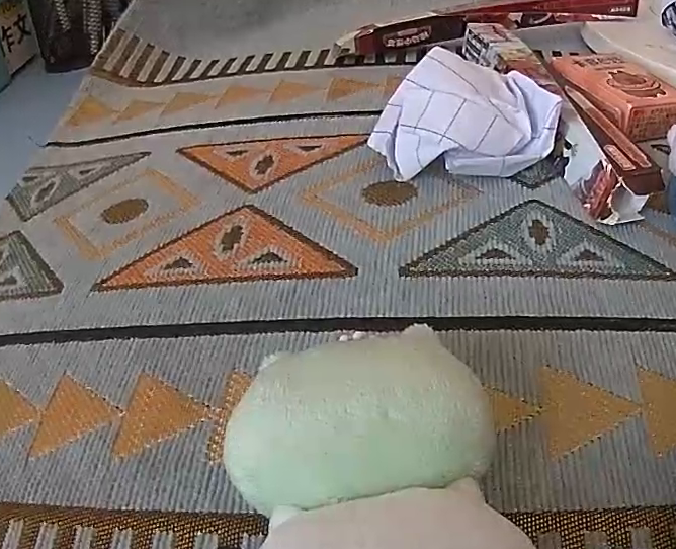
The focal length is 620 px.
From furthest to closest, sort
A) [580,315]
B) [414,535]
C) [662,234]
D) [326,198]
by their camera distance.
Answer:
[326,198] > [662,234] > [580,315] > [414,535]

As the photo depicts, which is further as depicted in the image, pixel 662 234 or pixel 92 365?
pixel 662 234

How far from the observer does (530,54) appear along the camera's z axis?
0.882 feet

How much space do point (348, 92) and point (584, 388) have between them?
191mm

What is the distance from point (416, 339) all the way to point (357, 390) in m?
0.019

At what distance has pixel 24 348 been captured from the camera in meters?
0.179

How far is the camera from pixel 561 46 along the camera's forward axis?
1.042ft

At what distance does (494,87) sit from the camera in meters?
0.218

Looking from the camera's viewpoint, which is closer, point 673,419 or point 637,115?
point 673,419

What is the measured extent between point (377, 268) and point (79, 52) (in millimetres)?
315

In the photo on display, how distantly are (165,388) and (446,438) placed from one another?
0.084 meters

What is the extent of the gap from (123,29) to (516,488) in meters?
0.312

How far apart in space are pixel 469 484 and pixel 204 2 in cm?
32.1

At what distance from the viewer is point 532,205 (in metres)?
0.207

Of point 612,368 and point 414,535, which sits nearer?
point 414,535

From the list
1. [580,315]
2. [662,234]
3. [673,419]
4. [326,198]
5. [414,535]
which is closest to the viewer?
[414,535]

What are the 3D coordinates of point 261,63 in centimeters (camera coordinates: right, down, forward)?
(-4.4, -11.8, 33.1)

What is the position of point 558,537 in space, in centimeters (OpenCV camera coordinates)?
(4.6, 5.4, 11.6)

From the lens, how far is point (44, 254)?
21.7 cm

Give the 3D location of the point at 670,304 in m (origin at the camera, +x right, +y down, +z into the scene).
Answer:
(0.098, 0.006, 0.166)

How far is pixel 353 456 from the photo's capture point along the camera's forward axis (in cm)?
10.8

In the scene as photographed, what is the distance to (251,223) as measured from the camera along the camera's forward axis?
212mm

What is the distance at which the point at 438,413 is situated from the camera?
4.34 inches
